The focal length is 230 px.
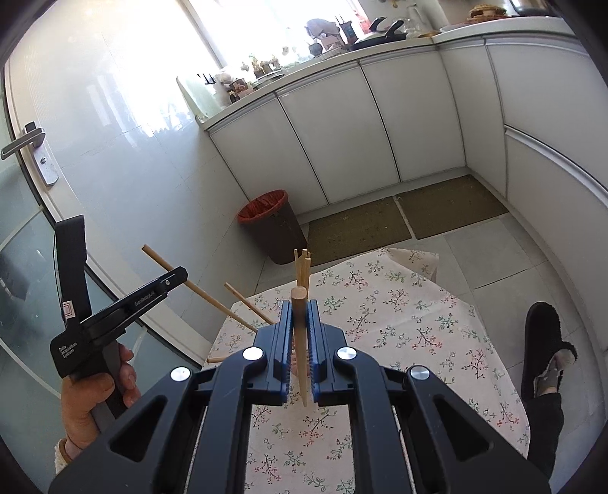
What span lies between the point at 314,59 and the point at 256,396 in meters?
1.66

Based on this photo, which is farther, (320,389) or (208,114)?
(208,114)

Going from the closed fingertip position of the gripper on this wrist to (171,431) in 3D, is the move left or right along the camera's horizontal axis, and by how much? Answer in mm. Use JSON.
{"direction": "left", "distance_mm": 32}

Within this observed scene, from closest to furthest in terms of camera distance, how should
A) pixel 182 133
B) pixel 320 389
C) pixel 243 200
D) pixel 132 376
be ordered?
pixel 320 389
pixel 132 376
pixel 182 133
pixel 243 200

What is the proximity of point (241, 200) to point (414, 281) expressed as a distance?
0.97m

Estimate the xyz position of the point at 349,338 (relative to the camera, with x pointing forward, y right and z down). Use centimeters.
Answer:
(42.4, 9.6, 16.8)

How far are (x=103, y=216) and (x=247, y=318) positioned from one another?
495 millimetres

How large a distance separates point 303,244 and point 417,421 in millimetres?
1115

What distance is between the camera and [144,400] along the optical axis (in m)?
0.05

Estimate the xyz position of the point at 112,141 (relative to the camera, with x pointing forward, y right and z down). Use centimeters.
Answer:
(50.1, -59.2, -34.7)

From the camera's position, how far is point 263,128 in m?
0.98

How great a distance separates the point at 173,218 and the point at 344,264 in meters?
0.59

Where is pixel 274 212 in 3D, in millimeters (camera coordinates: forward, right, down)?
(966, -107, -162)

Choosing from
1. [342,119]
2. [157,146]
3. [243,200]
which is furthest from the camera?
[243,200]

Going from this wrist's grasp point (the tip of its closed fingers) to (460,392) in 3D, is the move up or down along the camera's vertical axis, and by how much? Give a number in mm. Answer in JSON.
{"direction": "down", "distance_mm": 178}

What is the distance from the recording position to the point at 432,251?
2.600ft

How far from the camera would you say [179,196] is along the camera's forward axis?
2.541ft

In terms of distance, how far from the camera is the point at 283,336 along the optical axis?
0.290 feet

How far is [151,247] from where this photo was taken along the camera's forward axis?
615 mm

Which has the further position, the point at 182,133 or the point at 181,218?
the point at 182,133

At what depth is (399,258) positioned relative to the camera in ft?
1.79

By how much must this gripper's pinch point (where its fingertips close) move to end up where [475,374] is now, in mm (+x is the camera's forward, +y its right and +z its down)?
(121, 275, 156)

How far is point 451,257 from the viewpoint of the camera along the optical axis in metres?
0.73

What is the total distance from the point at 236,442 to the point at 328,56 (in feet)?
5.21

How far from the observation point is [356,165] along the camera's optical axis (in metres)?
1.06

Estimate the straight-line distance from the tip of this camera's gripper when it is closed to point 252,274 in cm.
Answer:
100.3

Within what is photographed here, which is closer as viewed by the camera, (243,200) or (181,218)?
(181,218)
